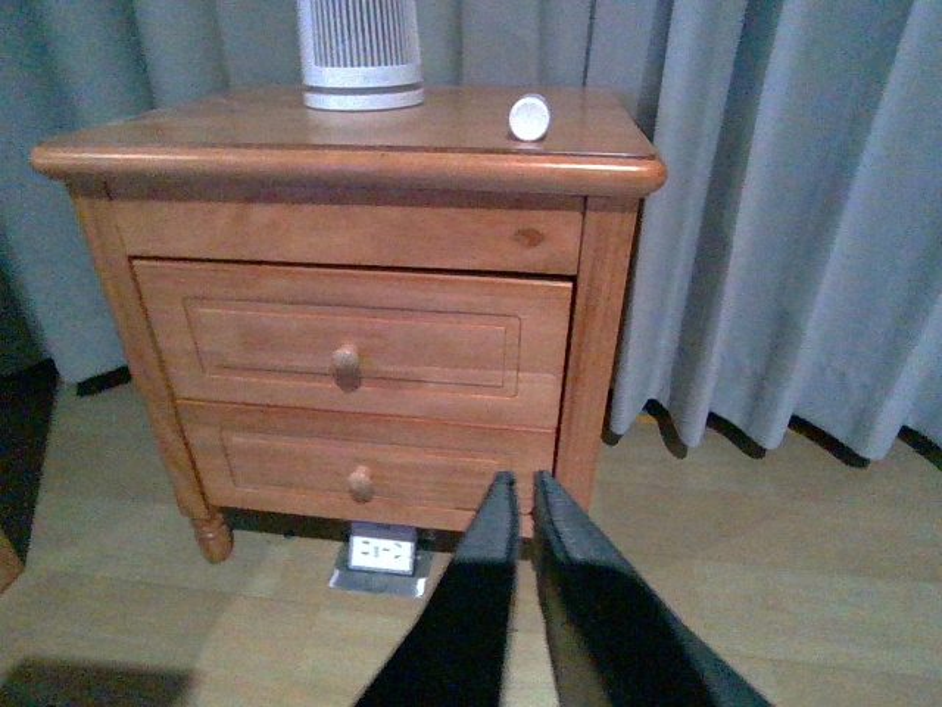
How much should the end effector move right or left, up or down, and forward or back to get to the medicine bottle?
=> Looks like 3.4 centimeters to the right, 0.8 centimeters up and 39.8 centimeters forward.
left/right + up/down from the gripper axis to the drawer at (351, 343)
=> The sideways and vertical offset from the gripper's axis to the drawer at (351, 343) is 11.9 centimeters to the left and 18.4 centimeters down.
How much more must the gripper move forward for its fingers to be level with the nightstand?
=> Roughly 35.9 centimeters ahead of the tips.
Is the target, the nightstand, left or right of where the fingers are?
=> It's right for the nightstand.
